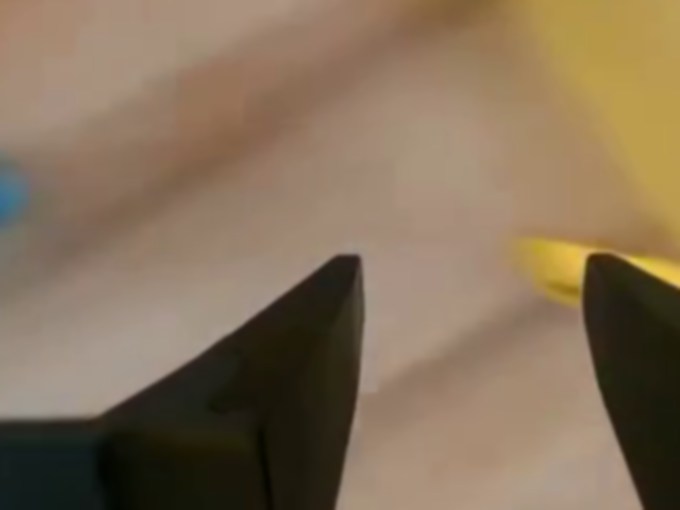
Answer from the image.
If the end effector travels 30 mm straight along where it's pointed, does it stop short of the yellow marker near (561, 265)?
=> Yes
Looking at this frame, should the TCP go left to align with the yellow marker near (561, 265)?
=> No
